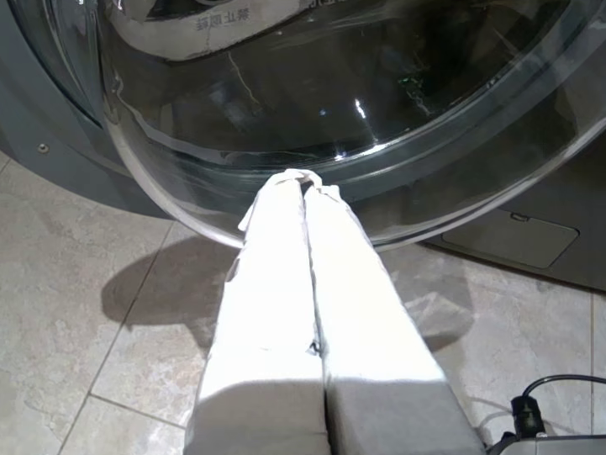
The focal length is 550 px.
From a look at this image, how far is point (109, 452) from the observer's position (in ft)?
2.442

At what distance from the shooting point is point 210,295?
0.878 meters

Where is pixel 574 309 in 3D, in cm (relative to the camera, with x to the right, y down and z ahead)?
(42.1, 13.0, 90.7)

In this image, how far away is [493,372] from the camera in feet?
2.761

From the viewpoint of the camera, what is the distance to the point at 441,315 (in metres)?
0.885

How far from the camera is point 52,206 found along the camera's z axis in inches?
37.46

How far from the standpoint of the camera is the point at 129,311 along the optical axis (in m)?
0.856

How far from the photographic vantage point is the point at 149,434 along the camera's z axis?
759mm

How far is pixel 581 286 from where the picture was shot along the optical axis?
93.1cm

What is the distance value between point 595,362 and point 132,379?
2.269ft

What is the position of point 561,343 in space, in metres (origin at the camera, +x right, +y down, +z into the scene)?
(0.386, 0.177, 0.873)

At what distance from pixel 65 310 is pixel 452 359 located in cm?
60.6

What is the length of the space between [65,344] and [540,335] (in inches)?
28.82

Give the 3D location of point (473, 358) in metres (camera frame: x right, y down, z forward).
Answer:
(0.250, 0.198, 0.851)

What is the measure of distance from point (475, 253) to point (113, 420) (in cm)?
61.4

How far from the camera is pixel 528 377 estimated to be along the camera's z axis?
0.841 metres

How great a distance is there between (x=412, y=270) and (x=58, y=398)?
0.586 meters

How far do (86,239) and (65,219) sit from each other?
0.201ft
